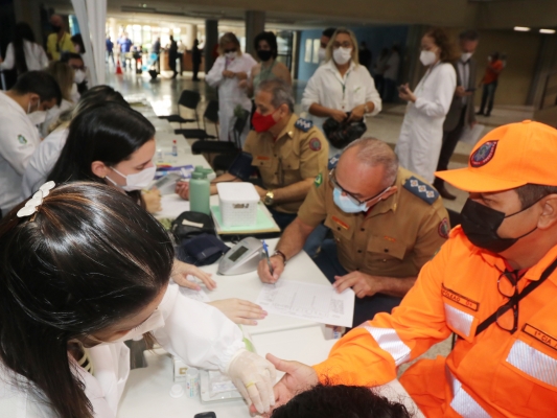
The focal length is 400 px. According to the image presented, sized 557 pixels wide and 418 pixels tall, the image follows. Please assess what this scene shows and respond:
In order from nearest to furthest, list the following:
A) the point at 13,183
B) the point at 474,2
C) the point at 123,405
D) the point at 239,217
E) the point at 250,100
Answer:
the point at 123,405 < the point at 239,217 < the point at 13,183 < the point at 250,100 < the point at 474,2

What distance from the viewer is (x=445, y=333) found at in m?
1.28

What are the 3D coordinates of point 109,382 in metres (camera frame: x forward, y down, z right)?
(0.92, 0.40, -0.39)

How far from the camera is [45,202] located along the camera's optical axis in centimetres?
69

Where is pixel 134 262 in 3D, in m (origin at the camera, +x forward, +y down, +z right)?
(0.70, 0.09, -0.25)

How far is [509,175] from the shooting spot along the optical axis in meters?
1.00

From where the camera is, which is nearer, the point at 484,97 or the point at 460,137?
the point at 460,137

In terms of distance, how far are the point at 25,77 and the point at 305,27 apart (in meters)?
14.0

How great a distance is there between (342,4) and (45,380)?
9.26m

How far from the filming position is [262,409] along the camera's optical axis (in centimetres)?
96

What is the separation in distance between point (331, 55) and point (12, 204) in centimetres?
278

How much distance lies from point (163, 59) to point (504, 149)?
18.8 m

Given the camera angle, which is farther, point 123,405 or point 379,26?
point 379,26

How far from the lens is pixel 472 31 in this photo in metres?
3.85

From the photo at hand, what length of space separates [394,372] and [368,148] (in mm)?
828

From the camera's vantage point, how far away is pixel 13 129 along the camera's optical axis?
260 cm

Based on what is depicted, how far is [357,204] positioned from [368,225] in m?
0.18

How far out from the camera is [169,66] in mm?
16104

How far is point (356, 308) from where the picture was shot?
1767mm

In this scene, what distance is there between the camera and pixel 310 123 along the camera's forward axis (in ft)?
8.65

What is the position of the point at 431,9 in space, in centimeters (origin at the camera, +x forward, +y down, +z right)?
(940, -463, 354)

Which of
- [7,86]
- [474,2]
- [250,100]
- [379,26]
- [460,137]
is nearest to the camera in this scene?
[460,137]

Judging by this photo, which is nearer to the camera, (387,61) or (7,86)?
(7,86)
